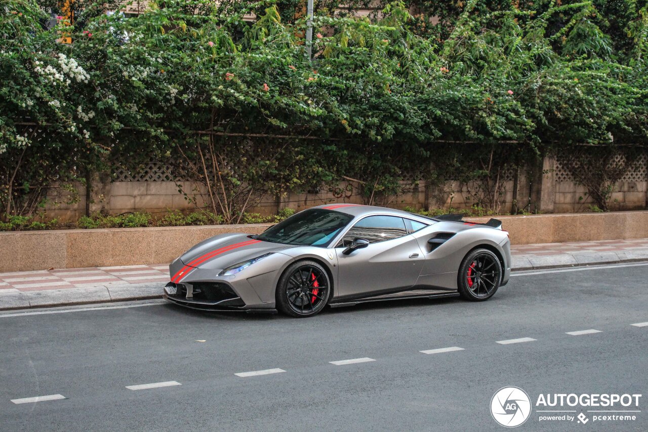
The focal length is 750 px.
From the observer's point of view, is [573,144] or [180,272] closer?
[180,272]

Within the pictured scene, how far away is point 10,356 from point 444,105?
9.58 m

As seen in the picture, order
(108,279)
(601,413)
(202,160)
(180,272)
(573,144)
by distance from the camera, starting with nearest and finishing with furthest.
(601,413)
(180,272)
(108,279)
(202,160)
(573,144)

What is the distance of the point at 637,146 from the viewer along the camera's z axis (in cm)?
1775

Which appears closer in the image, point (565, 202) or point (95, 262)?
point (95, 262)

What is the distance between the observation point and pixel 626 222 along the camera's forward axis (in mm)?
16688

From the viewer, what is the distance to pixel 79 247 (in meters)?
10.9

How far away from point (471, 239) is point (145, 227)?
16.9ft

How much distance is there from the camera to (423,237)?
9258 millimetres

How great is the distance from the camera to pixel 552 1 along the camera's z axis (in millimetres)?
19953

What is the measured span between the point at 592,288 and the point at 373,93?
5165 millimetres

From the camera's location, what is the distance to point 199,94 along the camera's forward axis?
11.8 m

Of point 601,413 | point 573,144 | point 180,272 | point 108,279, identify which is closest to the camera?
point 601,413

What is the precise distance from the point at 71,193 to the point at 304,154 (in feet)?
13.1

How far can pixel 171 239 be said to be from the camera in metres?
11.6

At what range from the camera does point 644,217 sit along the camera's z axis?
17.0 metres

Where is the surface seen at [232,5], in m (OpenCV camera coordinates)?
(-2.26, -5.21, 18.56)

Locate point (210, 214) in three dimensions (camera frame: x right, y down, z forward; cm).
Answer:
(-193, -3, 1274)

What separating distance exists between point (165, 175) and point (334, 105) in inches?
120

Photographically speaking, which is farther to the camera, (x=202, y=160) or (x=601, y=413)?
(x=202, y=160)

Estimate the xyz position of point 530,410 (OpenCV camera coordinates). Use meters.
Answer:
(1.48, 1.40, 5.38)

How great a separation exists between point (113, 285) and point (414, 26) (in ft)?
51.6

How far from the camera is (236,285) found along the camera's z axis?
7922mm
